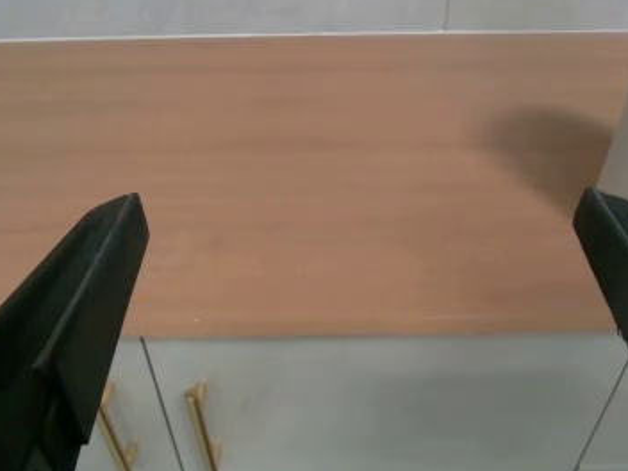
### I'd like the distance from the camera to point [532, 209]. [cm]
53.3 centimetres

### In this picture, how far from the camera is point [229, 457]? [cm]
58.2 centimetres

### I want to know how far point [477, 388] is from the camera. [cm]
49.9 centimetres

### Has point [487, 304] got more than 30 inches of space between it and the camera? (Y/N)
N

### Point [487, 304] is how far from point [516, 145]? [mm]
255 millimetres

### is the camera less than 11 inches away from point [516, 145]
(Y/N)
N

